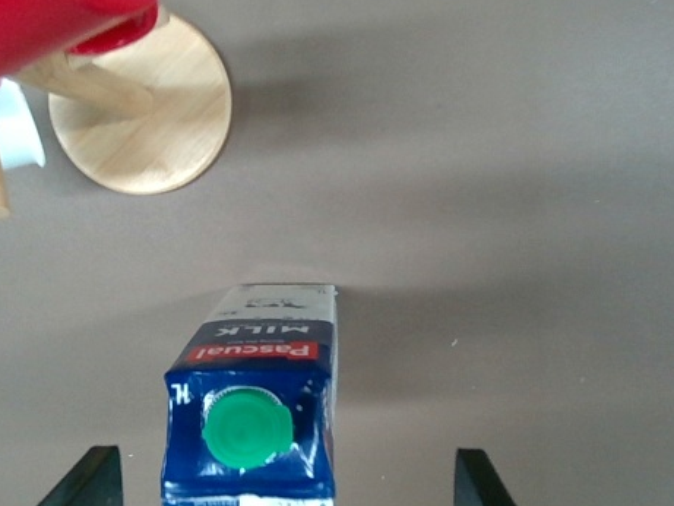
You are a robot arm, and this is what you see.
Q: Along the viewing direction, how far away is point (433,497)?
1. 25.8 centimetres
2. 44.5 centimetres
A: 2. 44.5 centimetres
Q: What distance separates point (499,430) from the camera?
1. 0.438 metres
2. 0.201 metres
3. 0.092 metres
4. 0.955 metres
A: 1. 0.438 metres
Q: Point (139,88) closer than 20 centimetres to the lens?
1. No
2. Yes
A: 1. No
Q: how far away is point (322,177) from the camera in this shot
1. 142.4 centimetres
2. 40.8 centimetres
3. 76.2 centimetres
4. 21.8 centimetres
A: 2. 40.8 centimetres
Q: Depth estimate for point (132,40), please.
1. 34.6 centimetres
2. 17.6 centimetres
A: 2. 17.6 centimetres
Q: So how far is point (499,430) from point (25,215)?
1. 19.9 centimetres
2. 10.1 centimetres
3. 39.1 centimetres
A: 3. 39.1 centimetres
